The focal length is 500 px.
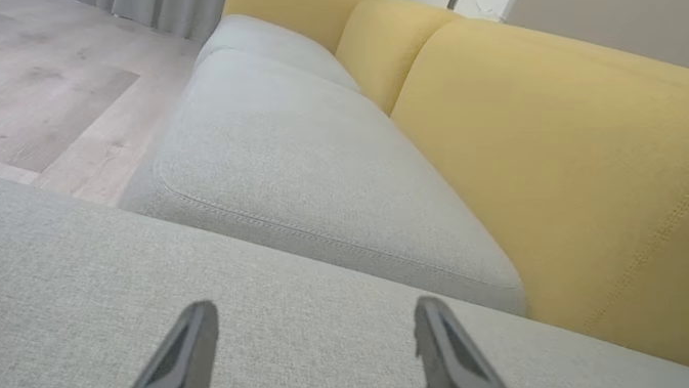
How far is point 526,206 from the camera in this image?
864 millimetres

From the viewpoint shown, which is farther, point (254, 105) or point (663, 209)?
point (254, 105)

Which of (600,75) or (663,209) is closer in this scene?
(663,209)

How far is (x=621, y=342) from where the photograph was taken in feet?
2.244

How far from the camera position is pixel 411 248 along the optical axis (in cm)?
65.1

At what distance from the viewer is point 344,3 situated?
2.760 metres

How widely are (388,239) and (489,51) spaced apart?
28.53 inches

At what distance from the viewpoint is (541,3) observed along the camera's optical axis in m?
1.704

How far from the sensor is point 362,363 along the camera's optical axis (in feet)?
1.035

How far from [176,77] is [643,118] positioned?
86.82 inches

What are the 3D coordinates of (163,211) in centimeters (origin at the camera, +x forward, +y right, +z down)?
(56.2, -20.6, 1.9)

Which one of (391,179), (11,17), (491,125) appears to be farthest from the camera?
(11,17)

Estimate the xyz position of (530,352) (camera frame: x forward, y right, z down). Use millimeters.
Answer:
(429, 162, 138)

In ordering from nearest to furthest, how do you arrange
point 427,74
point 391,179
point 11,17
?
point 391,179, point 427,74, point 11,17

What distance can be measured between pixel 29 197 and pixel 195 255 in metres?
0.142

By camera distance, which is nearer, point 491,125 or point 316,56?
point 491,125

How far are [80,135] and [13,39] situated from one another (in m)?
0.974

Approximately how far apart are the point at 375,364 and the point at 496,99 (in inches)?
34.74

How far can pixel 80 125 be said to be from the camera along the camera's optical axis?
4.914 feet

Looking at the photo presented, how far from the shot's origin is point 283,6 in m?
2.744

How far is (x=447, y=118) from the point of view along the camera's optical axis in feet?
4.160

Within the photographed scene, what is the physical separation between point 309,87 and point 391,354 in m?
1.000

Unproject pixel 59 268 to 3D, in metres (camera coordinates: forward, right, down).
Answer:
(0.296, -0.177, 0.045)
